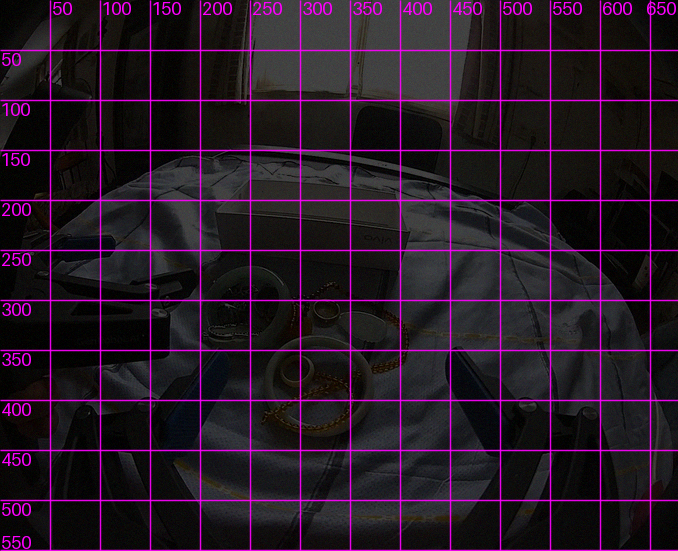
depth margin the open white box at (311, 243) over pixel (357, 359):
3.0 inches
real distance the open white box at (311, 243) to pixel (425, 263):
4.8 inches
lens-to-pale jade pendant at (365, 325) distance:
7.8 inches
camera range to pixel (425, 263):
10.6 inches
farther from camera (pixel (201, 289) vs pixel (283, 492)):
pixel (201, 289)
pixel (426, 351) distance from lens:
7.3 inches
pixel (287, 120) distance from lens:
47.7 inches
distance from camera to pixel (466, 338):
7.6 inches
